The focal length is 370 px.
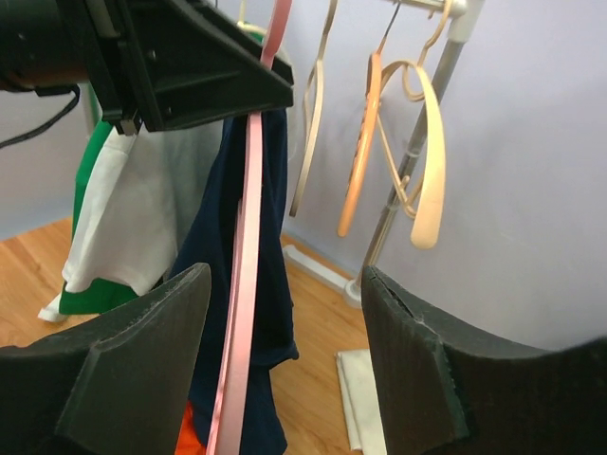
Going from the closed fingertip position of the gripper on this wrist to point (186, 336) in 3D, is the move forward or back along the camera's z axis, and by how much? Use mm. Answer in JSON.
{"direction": "back", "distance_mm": 30}

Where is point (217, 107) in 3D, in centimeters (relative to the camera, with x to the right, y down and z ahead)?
(-4.7, -6.7, 20.9)

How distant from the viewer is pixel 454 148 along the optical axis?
63.1cm

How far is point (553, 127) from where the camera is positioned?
1.760 ft

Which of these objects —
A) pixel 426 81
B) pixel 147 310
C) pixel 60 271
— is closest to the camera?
pixel 147 310

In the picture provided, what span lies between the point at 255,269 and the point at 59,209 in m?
0.852

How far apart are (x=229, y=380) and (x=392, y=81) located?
63.0 centimetres

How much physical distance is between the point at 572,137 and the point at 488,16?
0.704 feet

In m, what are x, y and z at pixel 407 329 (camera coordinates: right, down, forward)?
(0.025, 0.025, 0.087)

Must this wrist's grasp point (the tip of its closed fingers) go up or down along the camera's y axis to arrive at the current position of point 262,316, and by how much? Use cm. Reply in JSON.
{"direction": "down", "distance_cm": 5.8}

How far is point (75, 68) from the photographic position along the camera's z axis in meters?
0.184

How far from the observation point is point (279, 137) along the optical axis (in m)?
0.261

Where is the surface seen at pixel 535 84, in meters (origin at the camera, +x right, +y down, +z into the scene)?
(0.342, -0.205, 0.531)

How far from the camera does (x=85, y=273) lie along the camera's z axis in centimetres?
34.0

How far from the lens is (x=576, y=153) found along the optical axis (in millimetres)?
531

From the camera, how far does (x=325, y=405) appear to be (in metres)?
0.573

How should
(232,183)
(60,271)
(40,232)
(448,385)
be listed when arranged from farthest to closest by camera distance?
(40,232)
(60,271)
(232,183)
(448,385)

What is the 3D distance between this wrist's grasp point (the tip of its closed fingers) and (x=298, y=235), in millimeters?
770

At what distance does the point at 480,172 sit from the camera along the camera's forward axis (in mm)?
621

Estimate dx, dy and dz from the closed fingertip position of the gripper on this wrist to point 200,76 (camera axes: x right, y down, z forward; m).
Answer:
(-0.047, -0.099, 0.046)

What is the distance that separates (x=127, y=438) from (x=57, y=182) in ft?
2.877

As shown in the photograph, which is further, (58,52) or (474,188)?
(474,188)

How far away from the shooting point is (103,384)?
6.9 centimetres

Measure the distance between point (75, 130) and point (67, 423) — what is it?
2.836ft

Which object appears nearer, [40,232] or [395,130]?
[395,130]

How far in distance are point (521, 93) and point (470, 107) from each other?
72mm

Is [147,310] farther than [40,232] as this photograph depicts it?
No
